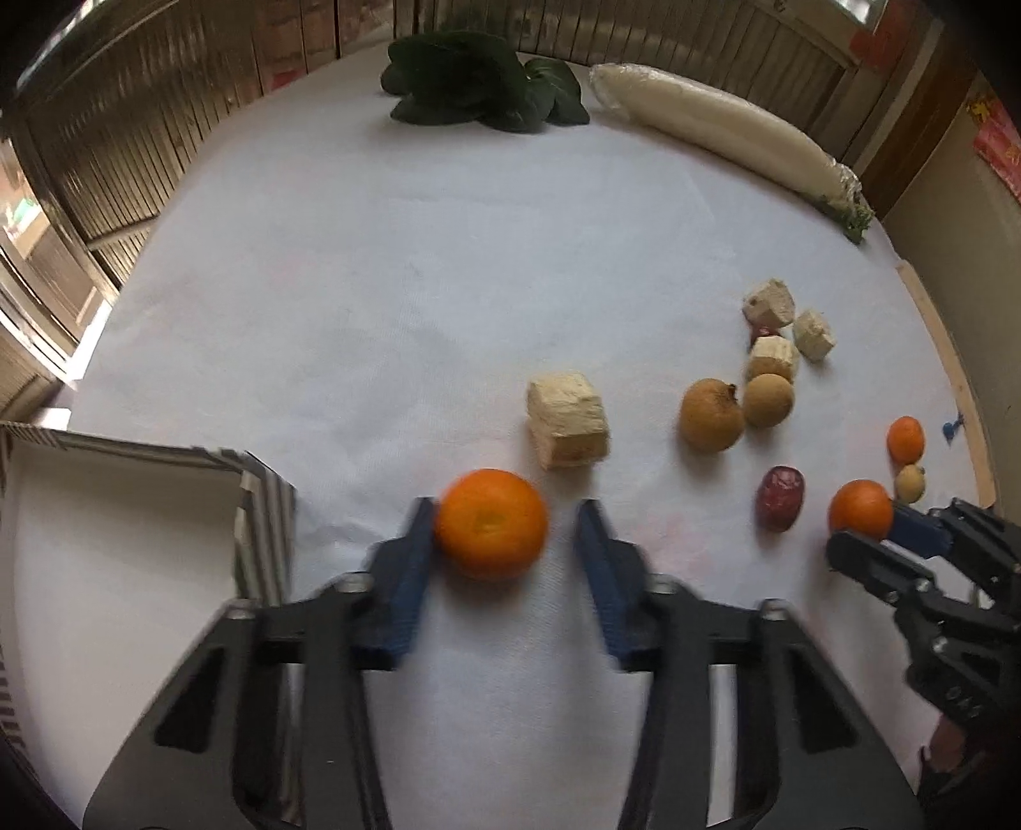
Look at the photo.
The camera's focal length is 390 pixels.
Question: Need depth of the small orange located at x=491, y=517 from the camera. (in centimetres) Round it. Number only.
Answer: 10

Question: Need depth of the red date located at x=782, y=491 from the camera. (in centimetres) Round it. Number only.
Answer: 13

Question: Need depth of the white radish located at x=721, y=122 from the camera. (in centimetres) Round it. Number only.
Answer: 24

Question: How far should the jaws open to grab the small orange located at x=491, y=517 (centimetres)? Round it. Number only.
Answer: 3

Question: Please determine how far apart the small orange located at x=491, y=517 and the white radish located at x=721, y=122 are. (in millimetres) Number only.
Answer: 372

